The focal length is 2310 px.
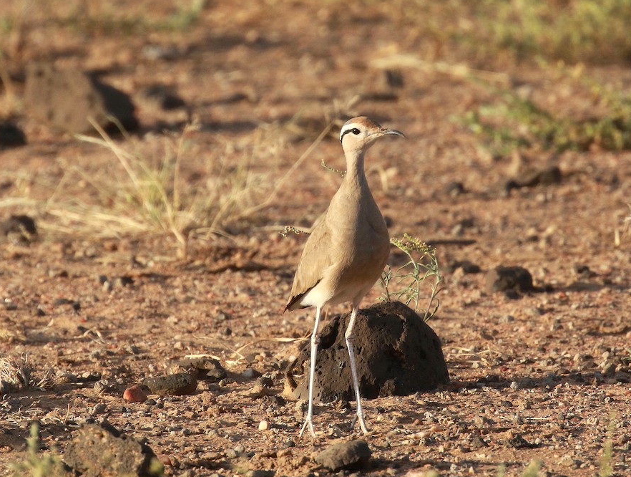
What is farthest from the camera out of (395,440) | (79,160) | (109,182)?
(79,160)

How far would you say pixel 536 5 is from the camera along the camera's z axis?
61.8ft

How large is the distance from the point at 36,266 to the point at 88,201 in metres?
1.67

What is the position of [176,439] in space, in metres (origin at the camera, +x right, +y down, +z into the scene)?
(-0.50, 0.73, 8.36)

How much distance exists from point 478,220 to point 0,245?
9.43 feet

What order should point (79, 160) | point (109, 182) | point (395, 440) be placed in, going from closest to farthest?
1. point (395, 440)
2. point (109, 182)
3. point (79, 160)

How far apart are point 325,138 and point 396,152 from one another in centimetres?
69

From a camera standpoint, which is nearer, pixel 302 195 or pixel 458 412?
pixel 458 412

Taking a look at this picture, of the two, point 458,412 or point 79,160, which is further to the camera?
point 79,160

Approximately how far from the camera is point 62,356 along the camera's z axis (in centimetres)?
1018

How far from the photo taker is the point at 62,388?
9.45 metres

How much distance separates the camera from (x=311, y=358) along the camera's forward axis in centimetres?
879

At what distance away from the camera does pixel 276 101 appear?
1804 centimetres

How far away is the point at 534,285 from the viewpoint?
1181cm

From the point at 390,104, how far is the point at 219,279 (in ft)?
19.4

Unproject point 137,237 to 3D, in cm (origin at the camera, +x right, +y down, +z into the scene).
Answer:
(-103, -1, 1330)

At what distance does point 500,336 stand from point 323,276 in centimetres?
207

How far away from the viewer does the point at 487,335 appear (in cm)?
1054

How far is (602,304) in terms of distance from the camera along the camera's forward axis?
11258 millimetres

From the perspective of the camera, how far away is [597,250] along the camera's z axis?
1276 cm

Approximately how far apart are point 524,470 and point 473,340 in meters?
2.73

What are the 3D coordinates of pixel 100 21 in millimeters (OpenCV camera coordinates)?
(-1888, -1907, 20234)
